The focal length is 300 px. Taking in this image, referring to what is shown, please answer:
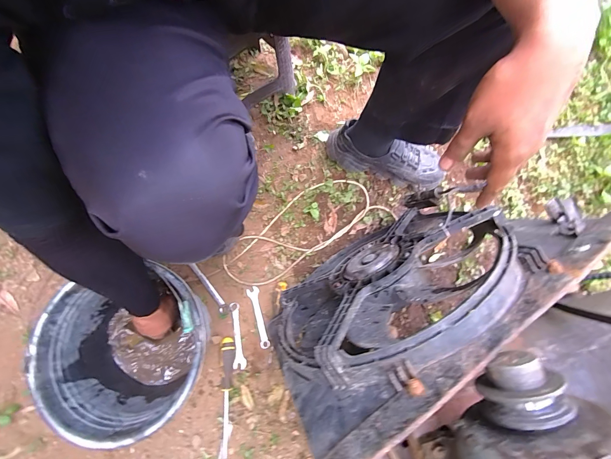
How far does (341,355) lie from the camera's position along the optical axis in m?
0.351

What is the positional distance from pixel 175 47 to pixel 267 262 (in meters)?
0.530

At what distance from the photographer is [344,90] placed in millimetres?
802

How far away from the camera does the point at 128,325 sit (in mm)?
639

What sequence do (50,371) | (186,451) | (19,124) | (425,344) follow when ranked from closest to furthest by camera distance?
1. (19,124)
2. (425,344)
3. (50,371)
4. (186,451)

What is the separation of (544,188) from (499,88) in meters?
0.686

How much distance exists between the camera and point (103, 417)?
50.1 cm

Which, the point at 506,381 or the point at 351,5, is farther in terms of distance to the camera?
the point at 351,5

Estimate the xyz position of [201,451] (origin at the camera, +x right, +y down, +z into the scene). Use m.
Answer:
(-0.217, 0.461, 0.622)

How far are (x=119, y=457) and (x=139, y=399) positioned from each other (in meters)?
0.173

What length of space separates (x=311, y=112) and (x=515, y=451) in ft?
2.459

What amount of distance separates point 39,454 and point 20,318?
0.281m

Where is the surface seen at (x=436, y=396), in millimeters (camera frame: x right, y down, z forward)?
(125, 159, 285)

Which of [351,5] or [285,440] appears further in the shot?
[285,440]

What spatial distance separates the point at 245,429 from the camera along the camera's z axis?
640mm

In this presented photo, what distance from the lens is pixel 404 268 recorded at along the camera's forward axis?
1.435ft

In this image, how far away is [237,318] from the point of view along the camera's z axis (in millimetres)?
695

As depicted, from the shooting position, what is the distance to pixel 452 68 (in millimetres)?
392

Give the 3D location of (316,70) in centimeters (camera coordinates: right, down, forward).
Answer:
(2.8, -42.5, 79.8)

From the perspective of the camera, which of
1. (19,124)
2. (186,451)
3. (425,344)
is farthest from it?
(186,451)

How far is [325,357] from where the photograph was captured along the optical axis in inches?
13.85

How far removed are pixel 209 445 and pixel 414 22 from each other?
82.2 centimetres
